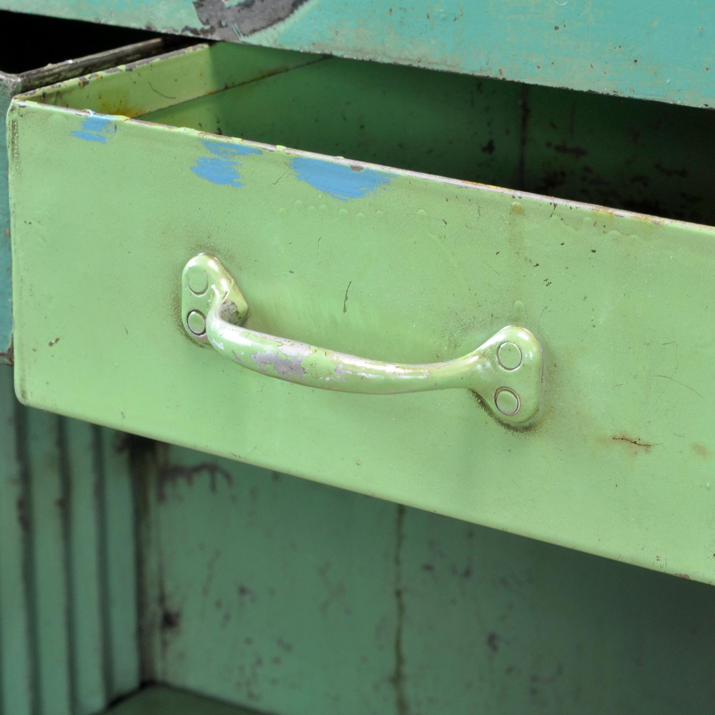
Sanity check: how long is the curved pull handle at (353,373) really?
[1] 26.2 centimeters
[2] 14.5 centimeters
-> [2]
Checking: how far is the curved pull handle at (353,373) from my camera right now?
[1] 221.8 centimeters
[2] 56.0 centimeters
[3] 111.4 centimeters
-> [2]
